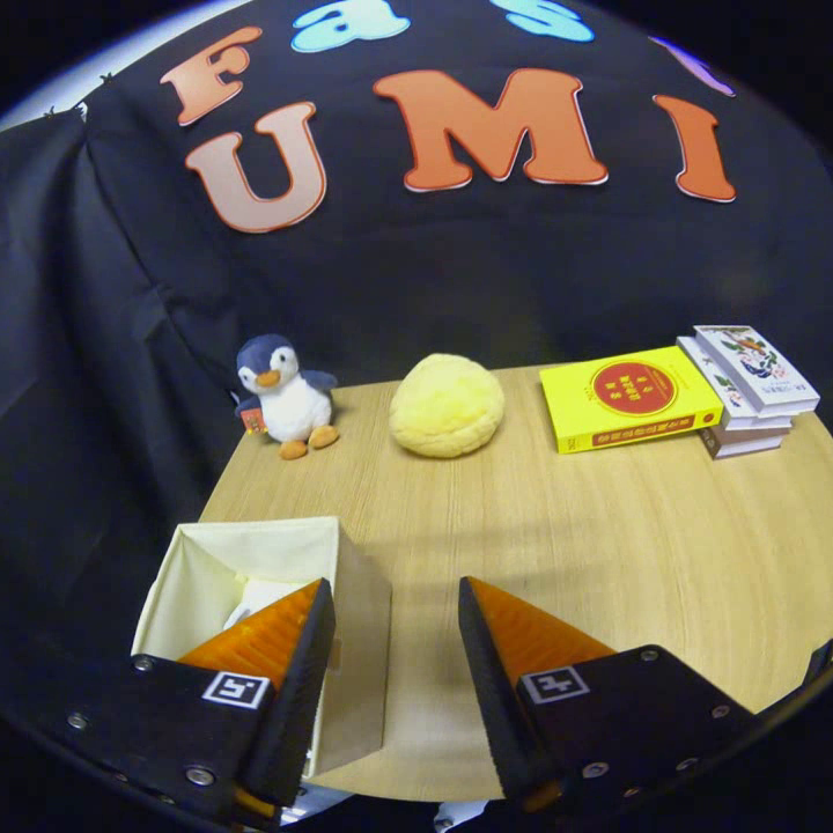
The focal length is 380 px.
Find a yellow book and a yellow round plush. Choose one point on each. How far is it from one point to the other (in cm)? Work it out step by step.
Yellow book: pixel (628, 399), depth: about 47.7 cm
Yellow round plush: pixel (447, 405), depth: about 49.5 cm
Offset in the image plane: about 27.2 cm
Depth offset = 49.5 - 47.7 = 1.8 cm
Straight-line distance = sqrt(offset in the image plane^2 + depth offset^2) = sqrt(27.2^2 + 1.8^2) = 27.3 cm
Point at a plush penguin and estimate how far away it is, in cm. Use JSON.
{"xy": [285, 396], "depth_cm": 59.4}
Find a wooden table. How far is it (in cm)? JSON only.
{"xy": [623, 544], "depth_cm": 37.5}
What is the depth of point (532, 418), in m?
0.563
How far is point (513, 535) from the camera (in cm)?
42.9
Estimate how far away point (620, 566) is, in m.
0.355
